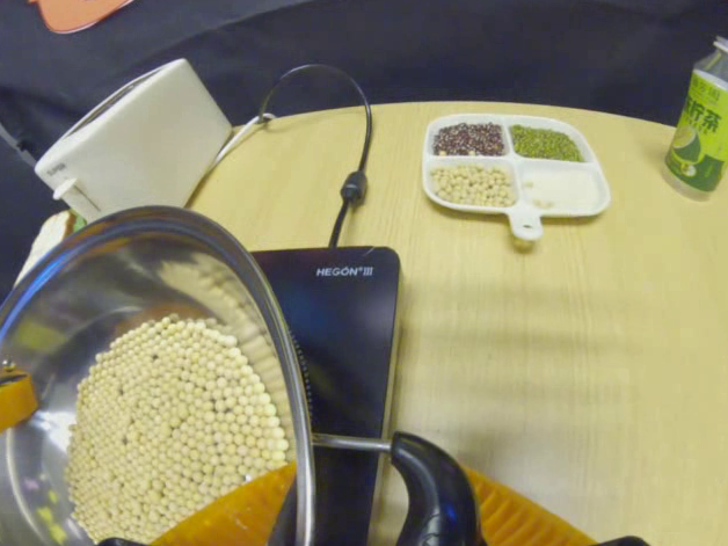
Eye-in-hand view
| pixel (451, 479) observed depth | 91 millimeters. |
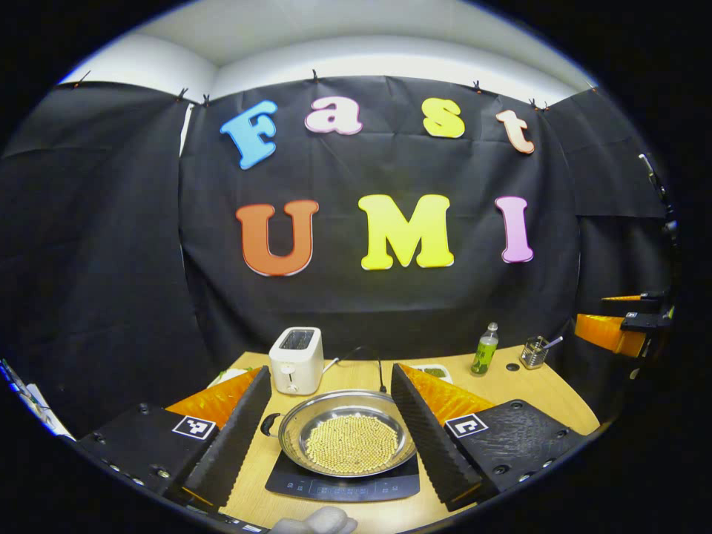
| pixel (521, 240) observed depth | 816 millimeters. |
